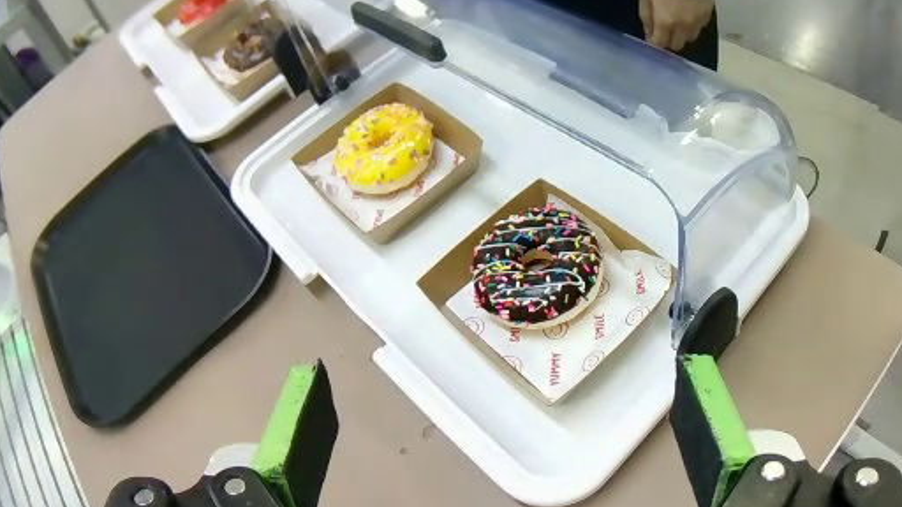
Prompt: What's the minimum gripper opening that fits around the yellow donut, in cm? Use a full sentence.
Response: The yellow donut has a width of 9.1 cm.

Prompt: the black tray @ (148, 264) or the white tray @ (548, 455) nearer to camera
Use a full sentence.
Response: Between the white tray @ (548, 455) and the black tray @ (148, 264), the nearer to the camera turns out to be the white tray.

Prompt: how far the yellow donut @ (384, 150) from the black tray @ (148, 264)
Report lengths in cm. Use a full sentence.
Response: The estimated distance from the black tray @ (148, 264) to the yellow donut @ (384, 150) is 28.5 cm.

